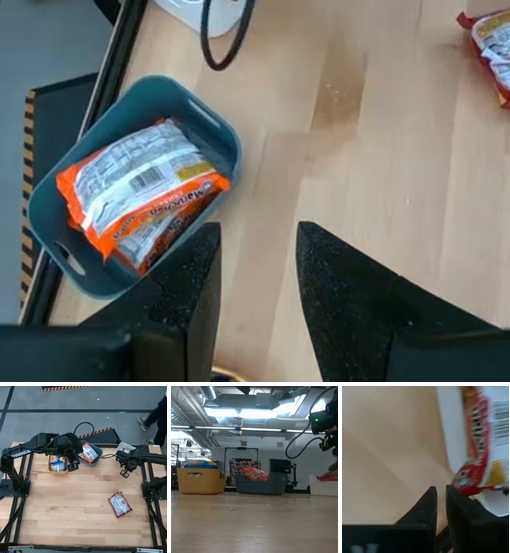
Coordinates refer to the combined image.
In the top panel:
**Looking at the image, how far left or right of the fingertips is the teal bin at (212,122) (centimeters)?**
Left by 1.6 centimeters.

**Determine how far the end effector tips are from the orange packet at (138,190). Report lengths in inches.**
11.2 inches.

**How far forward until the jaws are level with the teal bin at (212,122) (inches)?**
12.3 inches.

